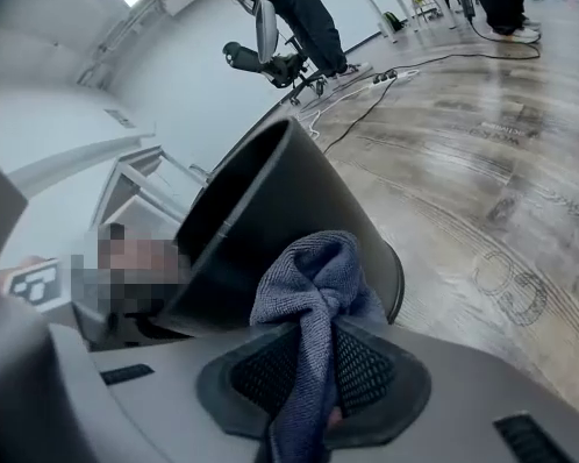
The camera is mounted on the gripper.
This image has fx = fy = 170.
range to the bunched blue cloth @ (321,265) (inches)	4.4
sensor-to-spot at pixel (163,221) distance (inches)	69.9
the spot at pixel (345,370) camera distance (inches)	3.1
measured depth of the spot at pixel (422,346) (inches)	2.2
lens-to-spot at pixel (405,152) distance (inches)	13.7
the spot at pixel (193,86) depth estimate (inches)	95.1
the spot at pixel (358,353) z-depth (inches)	2.8
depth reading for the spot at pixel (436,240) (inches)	8.4
